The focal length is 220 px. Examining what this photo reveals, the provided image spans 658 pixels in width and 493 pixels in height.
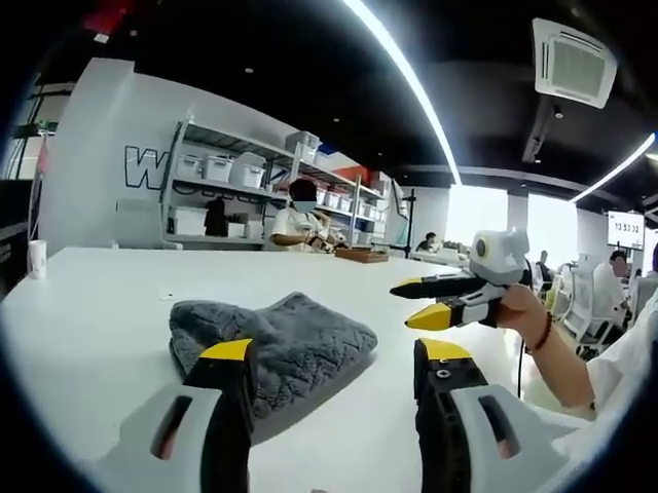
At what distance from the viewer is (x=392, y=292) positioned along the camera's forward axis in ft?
0.98

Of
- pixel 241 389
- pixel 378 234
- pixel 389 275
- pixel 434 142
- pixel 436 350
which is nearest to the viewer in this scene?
pixel 241 389

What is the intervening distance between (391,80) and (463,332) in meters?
2.81

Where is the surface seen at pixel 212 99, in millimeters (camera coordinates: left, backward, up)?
(1582, -2047, 1936)

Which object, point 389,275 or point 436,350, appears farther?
point 389,275

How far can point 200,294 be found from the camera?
16.33 inches

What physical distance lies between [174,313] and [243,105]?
128.53 inches

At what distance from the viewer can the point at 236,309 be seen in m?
0.24

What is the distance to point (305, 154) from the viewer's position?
9.210 ft

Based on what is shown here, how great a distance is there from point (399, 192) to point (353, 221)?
178.4 cm

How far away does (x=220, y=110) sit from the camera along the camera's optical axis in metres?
2.19

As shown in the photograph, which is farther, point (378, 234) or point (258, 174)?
point (378, 234)

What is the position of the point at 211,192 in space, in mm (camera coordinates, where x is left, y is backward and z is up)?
(1543, -2405, 682)

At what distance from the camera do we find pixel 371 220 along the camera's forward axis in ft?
15.04

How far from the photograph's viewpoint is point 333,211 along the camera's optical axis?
11.067 feet

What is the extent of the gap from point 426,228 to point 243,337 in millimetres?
5678

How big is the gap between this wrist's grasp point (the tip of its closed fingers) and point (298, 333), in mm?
134

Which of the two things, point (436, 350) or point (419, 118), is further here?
point (419, 118)

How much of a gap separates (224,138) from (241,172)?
1.590 feet

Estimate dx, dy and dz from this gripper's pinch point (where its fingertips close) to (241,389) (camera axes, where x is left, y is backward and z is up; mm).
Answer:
(31, 62, -3)

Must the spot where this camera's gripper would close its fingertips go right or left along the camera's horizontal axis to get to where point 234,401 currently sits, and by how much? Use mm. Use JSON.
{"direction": "left", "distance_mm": 31}

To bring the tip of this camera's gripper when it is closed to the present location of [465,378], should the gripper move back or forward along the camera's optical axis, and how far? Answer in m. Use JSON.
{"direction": "back", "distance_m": 0.063}

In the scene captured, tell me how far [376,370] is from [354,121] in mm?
3644

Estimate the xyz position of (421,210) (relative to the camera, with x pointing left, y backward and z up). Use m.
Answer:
(-2.329, -5.352, 0.951)

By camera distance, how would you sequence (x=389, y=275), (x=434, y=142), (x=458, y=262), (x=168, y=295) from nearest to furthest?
(x=168, y=295) < (x=389, y=275) < (x=458, y=262) < (x=434, y=142)

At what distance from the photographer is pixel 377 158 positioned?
15.096 ft

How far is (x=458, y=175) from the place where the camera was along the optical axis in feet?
13.54
